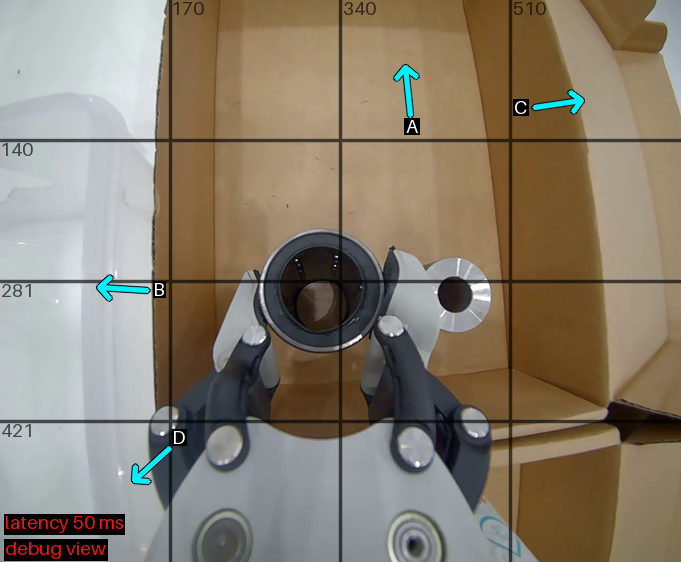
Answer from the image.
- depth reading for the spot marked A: 19 cm
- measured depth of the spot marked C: 12 cm
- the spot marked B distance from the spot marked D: 7 cm
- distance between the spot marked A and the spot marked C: 12 cm
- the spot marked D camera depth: 8 cm
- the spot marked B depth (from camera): 8 cm
